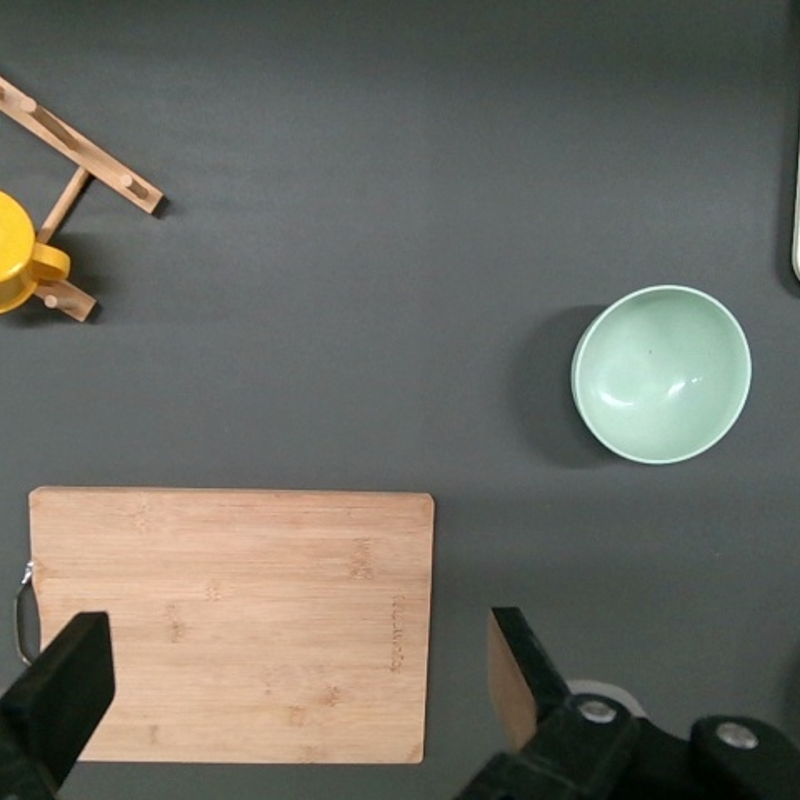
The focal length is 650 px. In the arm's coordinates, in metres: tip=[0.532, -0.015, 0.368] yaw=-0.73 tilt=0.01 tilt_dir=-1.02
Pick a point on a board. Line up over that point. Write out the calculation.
Board: at (230, 620)
Where the gripper would land: (325, 441)
Gap right in the picture ~ -0.082 m
Gap up in the picture ~ -0.150 m
Picture right, in the arm's axes = (cos(yaw), sin(yaw)) = (cos(-0.73), sin(-0.73)) = (0.745, -0.667)
Picture up, in the arm's axes = (-sin(yaw), cos(yaw)) = (0.667, 0.745)
Move = gap right * picture right + gap up * picture up = -0.082 * (0.745, -0.667) + (-0.150) * (0.667, 0.745) = (-0.161, -0.057) m
New position = tip + move = (0.532, -0.015) + (-0.161, -0.057) = (0.371, -0.072) m
Distance to move = sqrt((-0.161)**2 + (-0.057)**2) = 0.171 m
Lined up before moving (within 0.02 m)? 0.171 >= 0.02, so no
